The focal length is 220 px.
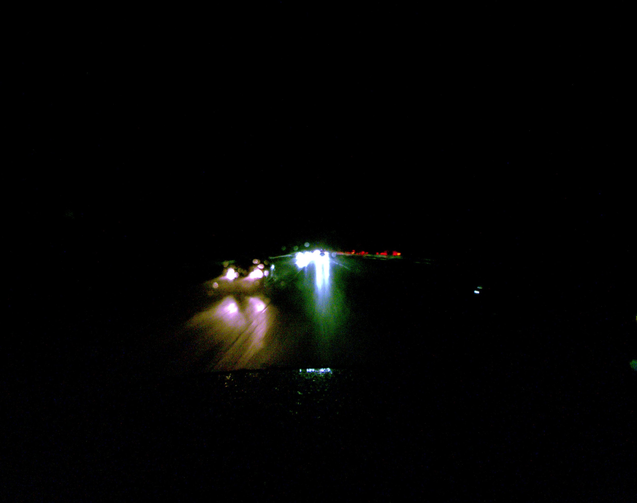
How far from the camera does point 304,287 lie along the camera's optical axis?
1063 centimetres

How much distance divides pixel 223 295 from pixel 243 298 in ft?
2.71

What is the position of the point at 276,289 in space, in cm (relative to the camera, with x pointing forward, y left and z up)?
(1050, 205, -165)

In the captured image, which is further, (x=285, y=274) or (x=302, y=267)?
(x=302, y=267)

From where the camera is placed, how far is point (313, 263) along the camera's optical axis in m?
32.6

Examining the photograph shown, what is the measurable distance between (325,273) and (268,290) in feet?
24.2

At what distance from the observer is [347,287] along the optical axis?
34.0 feet

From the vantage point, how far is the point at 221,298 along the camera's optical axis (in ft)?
29.0

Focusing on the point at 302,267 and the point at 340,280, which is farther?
the point at 302,267

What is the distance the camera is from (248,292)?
9.66m

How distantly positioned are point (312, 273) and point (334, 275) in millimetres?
2303

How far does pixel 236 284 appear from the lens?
972 centimetres

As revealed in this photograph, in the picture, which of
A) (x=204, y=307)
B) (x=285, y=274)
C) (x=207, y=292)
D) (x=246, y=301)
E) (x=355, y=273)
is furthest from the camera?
(x=285, y=274)

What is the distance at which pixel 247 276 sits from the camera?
9.76 meters

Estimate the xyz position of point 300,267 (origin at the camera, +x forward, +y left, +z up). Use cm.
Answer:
(2514, 217, -147)

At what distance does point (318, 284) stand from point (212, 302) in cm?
528

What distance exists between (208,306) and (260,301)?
1.69 meters

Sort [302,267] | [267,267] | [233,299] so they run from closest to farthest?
1. [233,299]
2. [267,267]
3. [302,267]

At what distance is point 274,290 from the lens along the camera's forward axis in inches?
397

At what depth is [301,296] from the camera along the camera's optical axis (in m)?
8.65

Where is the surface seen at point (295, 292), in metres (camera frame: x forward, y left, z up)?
(9.41, 1.05, -1.62)

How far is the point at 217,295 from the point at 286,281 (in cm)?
425
